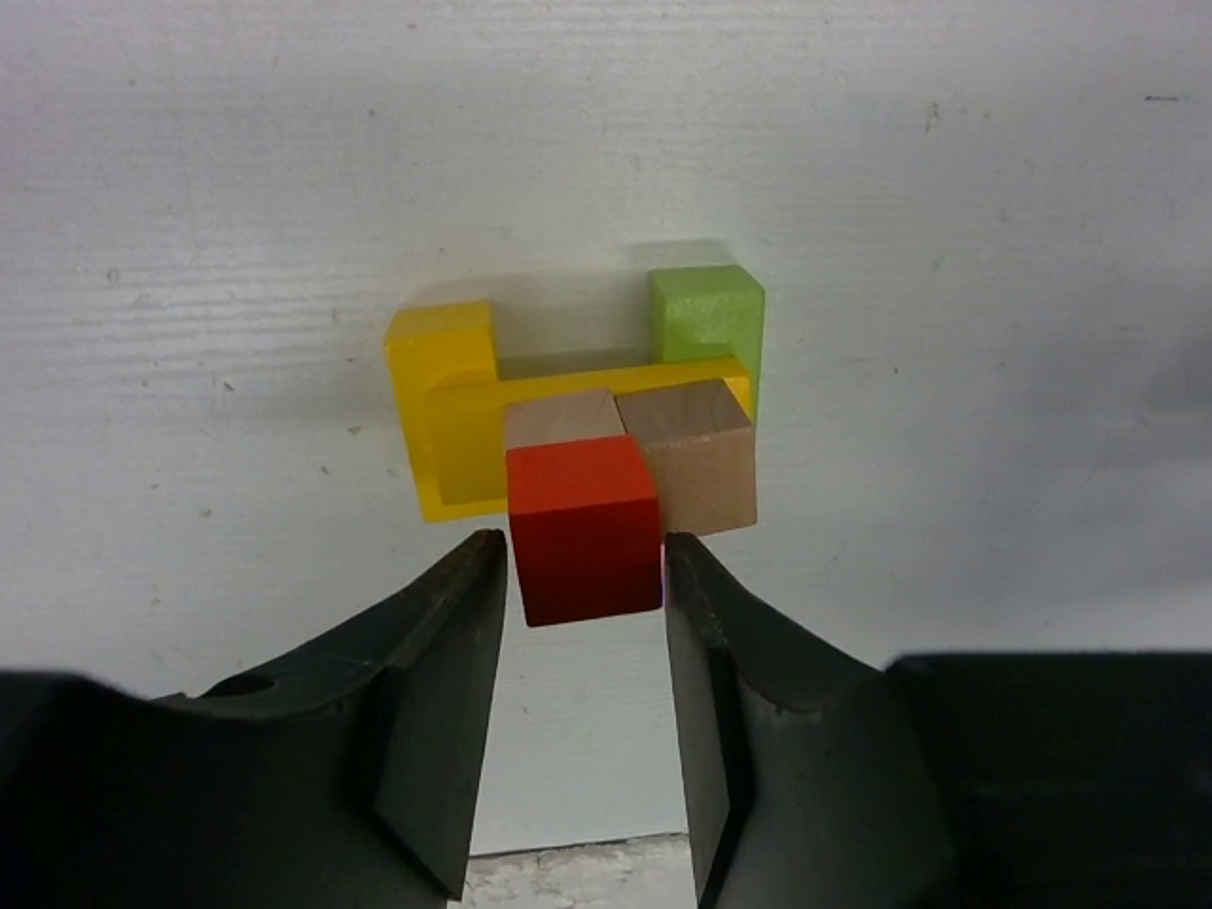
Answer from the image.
Query: With respect to the image's vertical axis, is the green block at column 709, row 311 displaced down or up from the red block at column 582, row 497?
[1] down
[2] up
Result: [2] up
Query: With respect to the green block at column 709, row 311, is the yellow block at column 464, row 415 on the right or the left as seen in the photo?
[1] right
[2] left
Result: [2] left
